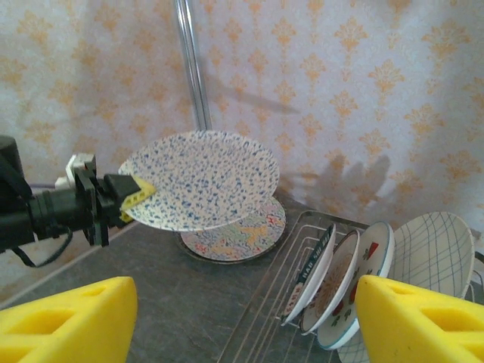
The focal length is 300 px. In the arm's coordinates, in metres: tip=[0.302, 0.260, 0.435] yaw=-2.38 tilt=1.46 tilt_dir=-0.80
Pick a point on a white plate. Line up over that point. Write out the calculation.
White plate: pixel (200, 181)
Where the gripper would land: below the image
Gap right in the image ≈ -0.081 m
Gap up in the image ≈ 0.322 m
Image right, in the arm's axes = (cos(yaw), sin(yaw)) = (cos(-2.38), sin(-2.38)) = (-0.724, -0.690)
Image up, in the arm's axes = (-sin(yaw), cos(yaw)) = (0.690, -0.724)
Move = gap right × image right + gap up × image up = -0.081 × (-0.724, -0.690) + 0.322 × (0.690, -0.724) = (0.281, -0.177) m
Target = tip + move = (0.302, 0.260) + (0.281, -0.177) = (0.583, 0.083) m
Distance to move = √(0.281² + (-0.177)²) = 0.332 m
Lined up to begin with (within 0.02 m)? 0.332 ≥ 0.02, so no
